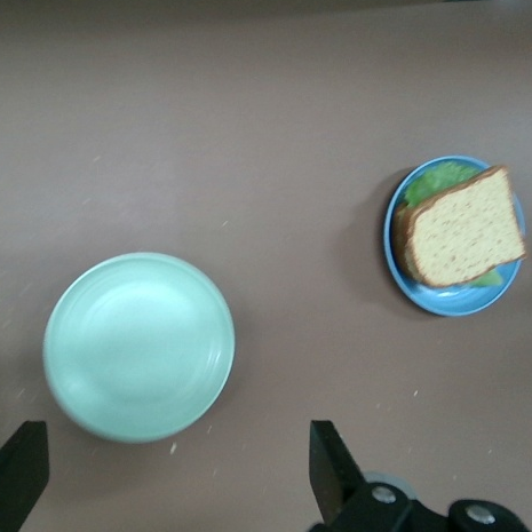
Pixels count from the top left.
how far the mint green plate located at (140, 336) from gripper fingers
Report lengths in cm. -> about 33.3 cm
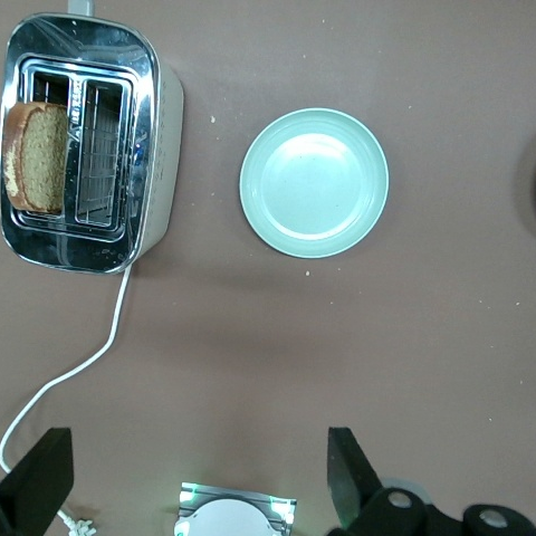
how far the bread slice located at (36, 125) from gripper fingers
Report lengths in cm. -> about 35.0 cm
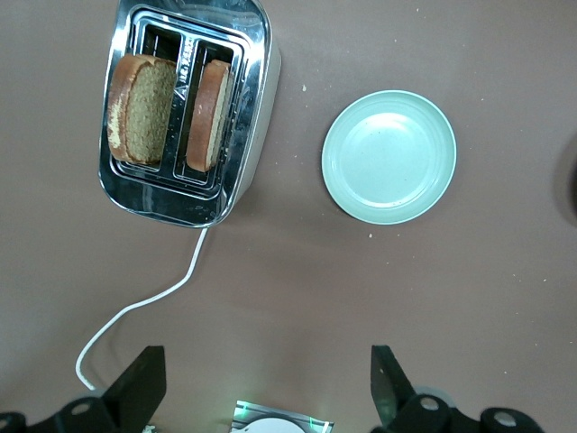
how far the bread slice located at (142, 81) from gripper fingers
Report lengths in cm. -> about 27.7 cm
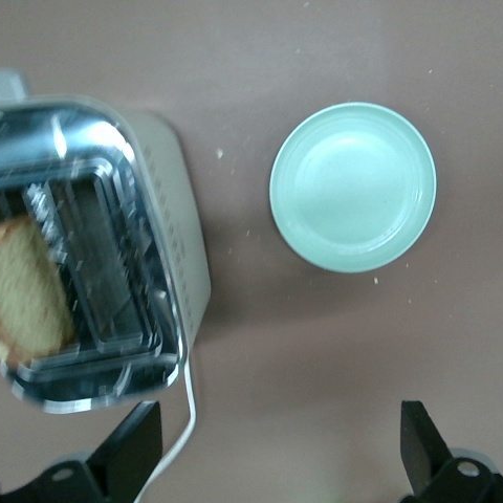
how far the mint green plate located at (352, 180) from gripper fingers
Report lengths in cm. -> about 36.9 cm
